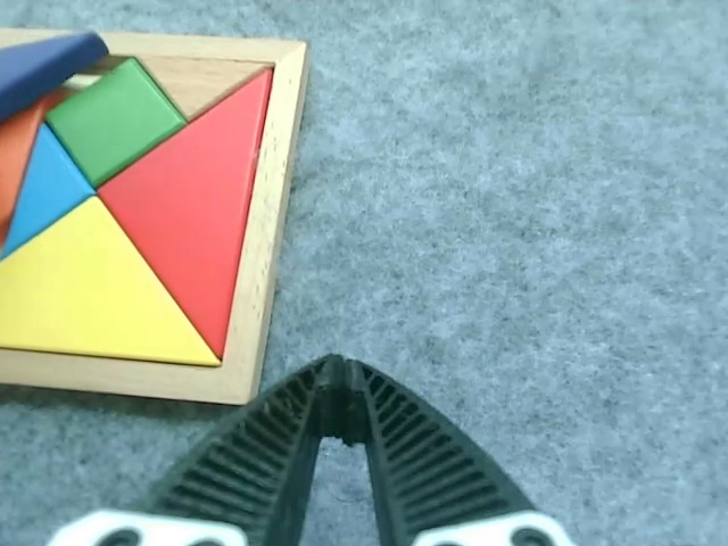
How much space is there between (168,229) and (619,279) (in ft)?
0.443

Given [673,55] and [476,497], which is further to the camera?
[673,55]

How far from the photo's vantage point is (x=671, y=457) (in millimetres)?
139

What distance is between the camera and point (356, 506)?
138 millimetres

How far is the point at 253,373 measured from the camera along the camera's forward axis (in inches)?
5.62

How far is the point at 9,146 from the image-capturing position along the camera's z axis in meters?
0.163

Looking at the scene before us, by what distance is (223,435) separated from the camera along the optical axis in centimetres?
9.5

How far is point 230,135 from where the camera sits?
0.162 m

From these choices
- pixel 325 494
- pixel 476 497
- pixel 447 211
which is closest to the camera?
pixel 476 497

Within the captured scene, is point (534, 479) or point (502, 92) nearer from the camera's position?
point (534, 479)

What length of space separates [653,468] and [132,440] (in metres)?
0.144

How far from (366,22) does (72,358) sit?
0.479ft

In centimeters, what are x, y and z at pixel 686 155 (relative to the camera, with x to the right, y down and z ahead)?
(9.9, -3.8, 16.5)

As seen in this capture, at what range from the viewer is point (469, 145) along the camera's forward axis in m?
0.168

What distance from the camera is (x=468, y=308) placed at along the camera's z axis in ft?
0.500

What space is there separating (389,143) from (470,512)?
120 mm

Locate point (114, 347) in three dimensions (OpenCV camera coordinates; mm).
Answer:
(-73, 21, 144)
